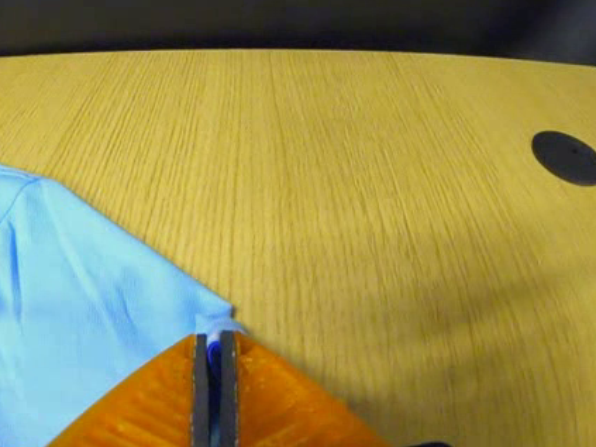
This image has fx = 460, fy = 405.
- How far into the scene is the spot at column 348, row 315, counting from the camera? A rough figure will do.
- 7 inches
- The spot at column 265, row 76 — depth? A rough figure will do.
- 12 inches
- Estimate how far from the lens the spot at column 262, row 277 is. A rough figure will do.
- 8 inches
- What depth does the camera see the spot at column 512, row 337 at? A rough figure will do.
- 7 inches
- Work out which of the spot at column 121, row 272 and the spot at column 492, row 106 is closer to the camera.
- the spot at column 121, row 272
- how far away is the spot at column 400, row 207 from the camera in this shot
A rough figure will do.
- 9 inches
